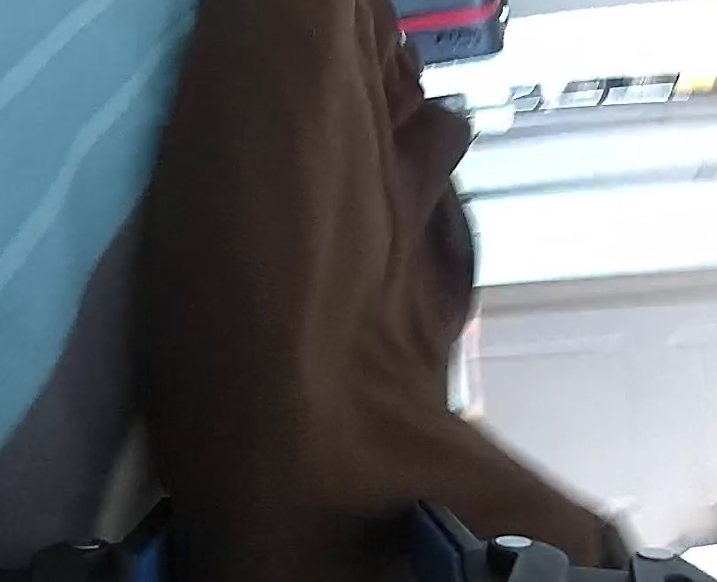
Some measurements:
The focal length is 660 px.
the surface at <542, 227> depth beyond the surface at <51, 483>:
106.1 inches
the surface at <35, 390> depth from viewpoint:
4.2 inches
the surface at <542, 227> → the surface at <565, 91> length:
49.6 inches
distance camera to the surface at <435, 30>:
46.6 inches
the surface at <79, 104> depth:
5.0 inches
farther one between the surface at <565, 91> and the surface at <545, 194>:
The surface at <545, 194>
